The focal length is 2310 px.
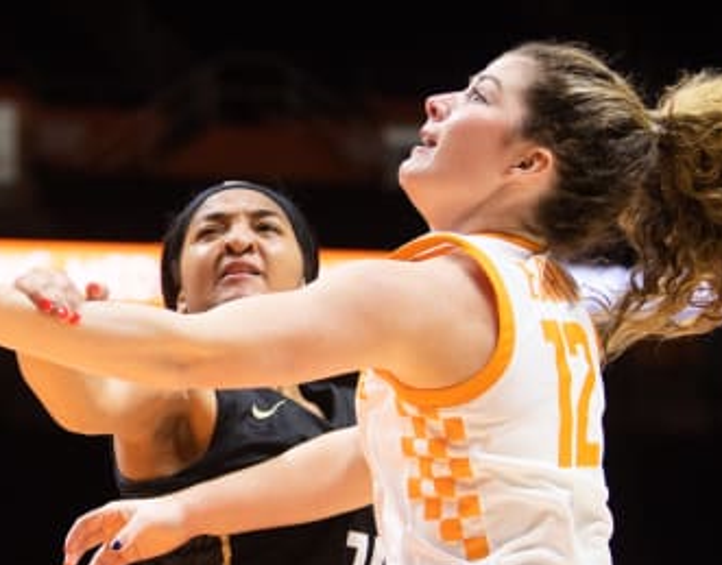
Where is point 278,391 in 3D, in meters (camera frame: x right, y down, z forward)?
(-0.14, 0.19, 3.99)

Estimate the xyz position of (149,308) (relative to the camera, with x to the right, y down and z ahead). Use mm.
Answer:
(-262, 32, 2856)

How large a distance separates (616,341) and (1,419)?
16338 mm

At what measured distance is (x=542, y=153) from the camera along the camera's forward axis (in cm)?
328

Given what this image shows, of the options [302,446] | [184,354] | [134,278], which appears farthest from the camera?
[134,278]

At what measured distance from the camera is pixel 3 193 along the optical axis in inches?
677

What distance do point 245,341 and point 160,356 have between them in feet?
0.36

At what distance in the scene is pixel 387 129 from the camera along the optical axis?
1832cm

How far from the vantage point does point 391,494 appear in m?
3.10

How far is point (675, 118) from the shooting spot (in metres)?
3.40

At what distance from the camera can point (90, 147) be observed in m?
18.0

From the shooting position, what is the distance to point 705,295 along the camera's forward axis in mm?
3538

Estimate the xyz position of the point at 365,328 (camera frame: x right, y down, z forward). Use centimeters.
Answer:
(1, 6, 290)

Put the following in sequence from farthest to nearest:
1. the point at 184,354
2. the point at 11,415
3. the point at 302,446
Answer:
the point at 11,415 > the point at 302,446 > the point at 184,354

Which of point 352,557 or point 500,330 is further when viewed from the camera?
point 352,557

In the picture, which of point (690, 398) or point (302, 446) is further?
point (690, 398)

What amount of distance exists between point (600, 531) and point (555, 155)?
0.54 metres

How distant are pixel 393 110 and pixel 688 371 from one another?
386 centimetres

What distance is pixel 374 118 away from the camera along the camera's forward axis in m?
18.2

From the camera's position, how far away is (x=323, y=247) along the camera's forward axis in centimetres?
1550

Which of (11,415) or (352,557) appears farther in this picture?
(11,415)

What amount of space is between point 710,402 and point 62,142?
6338mm

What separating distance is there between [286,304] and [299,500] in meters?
0.62
